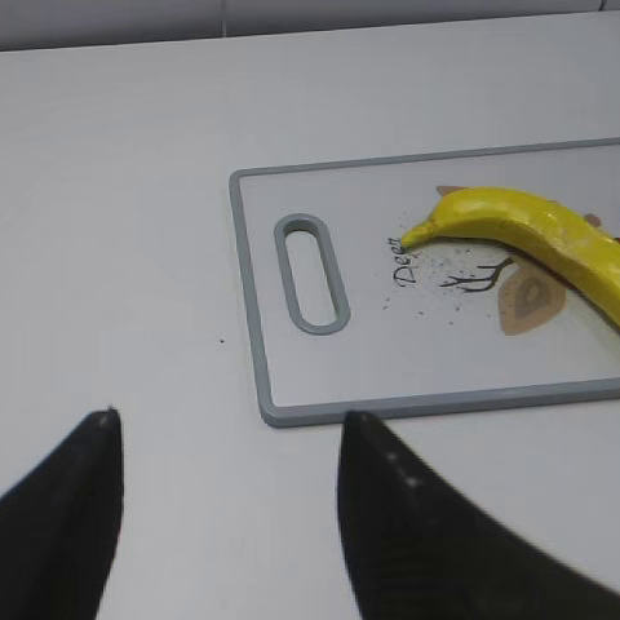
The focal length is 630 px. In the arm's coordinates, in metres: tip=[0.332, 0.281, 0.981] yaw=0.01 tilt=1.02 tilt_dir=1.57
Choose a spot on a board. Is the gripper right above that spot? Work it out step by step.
Board: pixel (248, 311)
Where the gripper would land: below the picture
Offset right in the picture ≈ 0.019 m
Offset up in the picture ≈ 0.203 m
Picture right, in the arm's axes = (cos(yaw), sin(yaw)) = (cos(0.01), sin(0.01)) = (1.000, 0.010)
Picture up, in the arm's axes = (-sin(yaw), cos(yaw)) = (-0.010, 1.000)
Move = offset right * picture right + offset up * picture up = 0.019 * (1.000, 0.010) + 0.203 * (-0.010, 1.000) = (0.017, 0.203) m
Target = tip + move = (0.332, 0.281) + (0.017, 0.203) = (0.349, 0.484) m
Length of the move = sqrt(0.017^2 + 0.203^2) = 0.204 m
Lined up (within 0.02 m)? 0.204 >= 0.02, so no
